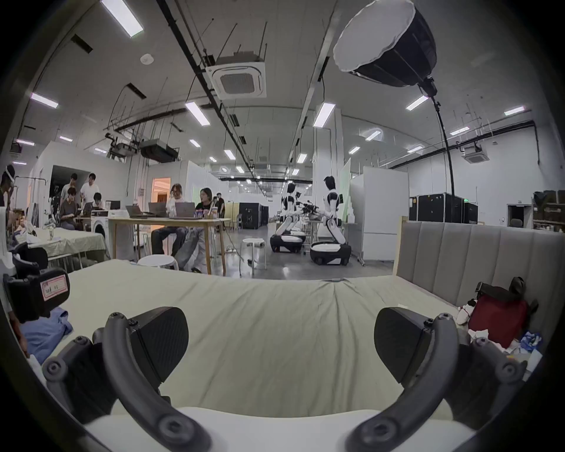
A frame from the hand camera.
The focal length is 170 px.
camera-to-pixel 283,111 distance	5.6 meters
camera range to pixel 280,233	3.6 meters
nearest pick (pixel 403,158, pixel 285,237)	Pixel 285,237
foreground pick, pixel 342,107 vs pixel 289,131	Pixel 342,107
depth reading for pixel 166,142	6.1 meters
